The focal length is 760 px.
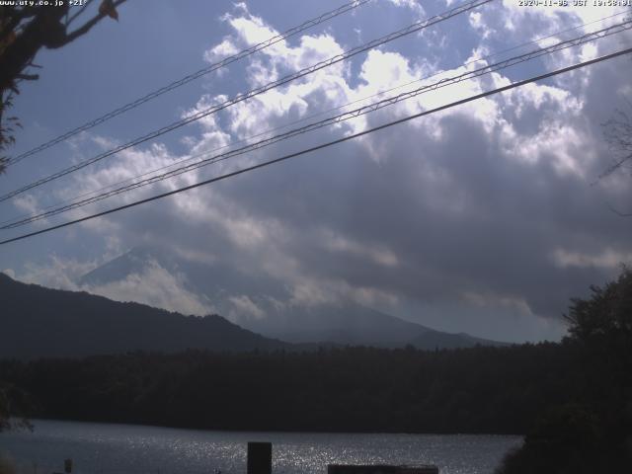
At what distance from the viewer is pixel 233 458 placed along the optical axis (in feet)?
196

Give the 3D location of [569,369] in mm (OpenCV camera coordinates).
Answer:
(20301, 10645, 61125)

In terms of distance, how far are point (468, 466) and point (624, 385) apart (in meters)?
27.6

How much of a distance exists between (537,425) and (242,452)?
4465 centimetres

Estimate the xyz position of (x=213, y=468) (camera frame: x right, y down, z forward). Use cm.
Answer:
(-697, 1579, 5200)

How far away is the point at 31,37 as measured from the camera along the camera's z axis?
7.15m

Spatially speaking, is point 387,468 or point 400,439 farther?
point 400,439

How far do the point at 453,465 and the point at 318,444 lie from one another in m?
22.7

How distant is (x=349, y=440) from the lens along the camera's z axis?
78.8 meters

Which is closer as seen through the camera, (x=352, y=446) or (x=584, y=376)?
(x=584, y=376)

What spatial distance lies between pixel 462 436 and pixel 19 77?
74498 millimetres

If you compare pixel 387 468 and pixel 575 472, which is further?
pixel 575 472

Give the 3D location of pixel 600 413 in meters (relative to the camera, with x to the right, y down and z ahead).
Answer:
(9.44, 5.84, 25.27)

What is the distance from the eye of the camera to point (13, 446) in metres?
67.2

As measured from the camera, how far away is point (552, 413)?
978 inches

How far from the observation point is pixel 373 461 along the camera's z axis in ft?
187

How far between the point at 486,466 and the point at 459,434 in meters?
27.7

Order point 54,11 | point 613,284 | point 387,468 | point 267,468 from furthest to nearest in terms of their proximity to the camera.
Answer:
point 613,284 > point 387,468 > point 267,468 > point 54,11

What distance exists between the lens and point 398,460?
56.8 m

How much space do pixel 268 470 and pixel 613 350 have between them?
20568 millimetres

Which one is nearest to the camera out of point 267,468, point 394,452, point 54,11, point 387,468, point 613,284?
point 54,11

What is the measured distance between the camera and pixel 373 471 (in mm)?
13477

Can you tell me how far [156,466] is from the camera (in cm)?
5378
